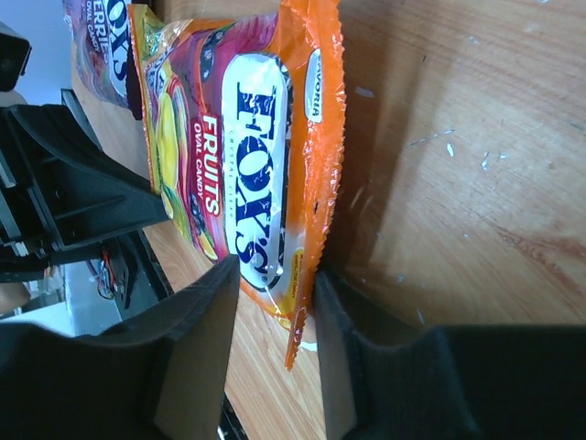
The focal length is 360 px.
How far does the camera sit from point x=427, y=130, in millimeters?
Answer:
108 millimeters
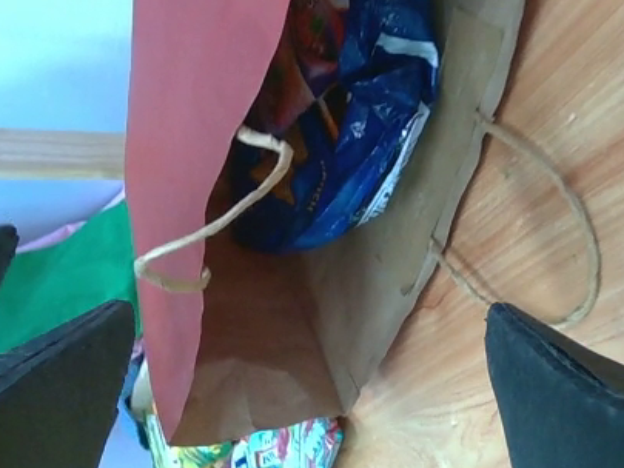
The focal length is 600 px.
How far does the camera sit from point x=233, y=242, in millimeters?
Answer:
499 millimeters
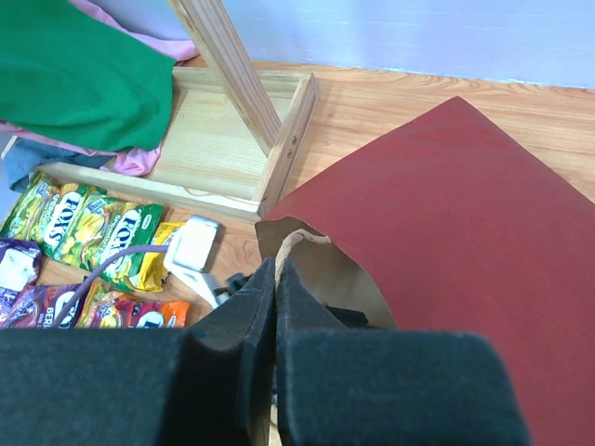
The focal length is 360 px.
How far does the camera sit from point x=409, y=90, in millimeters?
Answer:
538 millimeters
